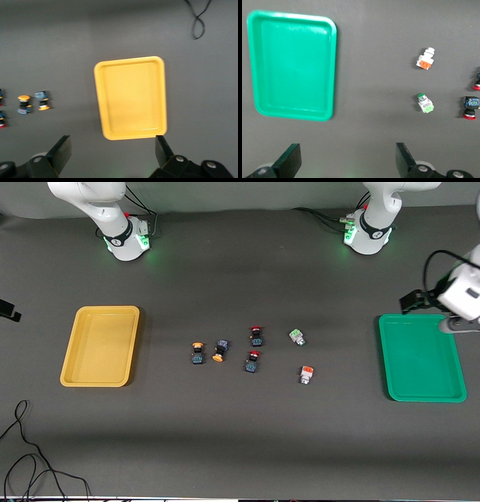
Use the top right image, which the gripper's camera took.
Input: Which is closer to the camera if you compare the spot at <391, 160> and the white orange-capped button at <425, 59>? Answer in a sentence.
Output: Between the white orange-capped button at <425, 59> and the spot at <391, 160>, the nearer to the camera turns out to be the white orange-capped button at <425, 59>.
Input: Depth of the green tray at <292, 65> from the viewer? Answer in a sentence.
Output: Relative to the camera, the green tray at <292, 65> sits at a depth of 0.534 metres.
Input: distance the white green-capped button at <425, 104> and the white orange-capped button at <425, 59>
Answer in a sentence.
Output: From the white green-capped button at <425, 104> to the white orange-capped button at <425, 59> it is 0.143 metres.
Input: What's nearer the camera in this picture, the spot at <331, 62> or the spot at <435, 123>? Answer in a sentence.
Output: Looking at the spot at <331, 62> and the spot at <435, 123>, what sits nearer the lens is the spot at <331, 62>.
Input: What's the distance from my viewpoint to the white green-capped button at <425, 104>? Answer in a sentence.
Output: The depth of the white green-capped button at <425, 104> is 0.534 metres.
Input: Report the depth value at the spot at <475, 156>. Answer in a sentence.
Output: The spot at <475, 156> lies at roughly 0.616 metres from the camera.
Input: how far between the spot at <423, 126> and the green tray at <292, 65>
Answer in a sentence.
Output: Going straight from the spot at <423, 126> to the green tray at <292, 65> covers 0.501 metres.
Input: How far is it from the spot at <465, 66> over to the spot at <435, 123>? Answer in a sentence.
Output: The direct distance between the spot at <465, 66> and the spot at <435, 123> works out to 0.215 metres.
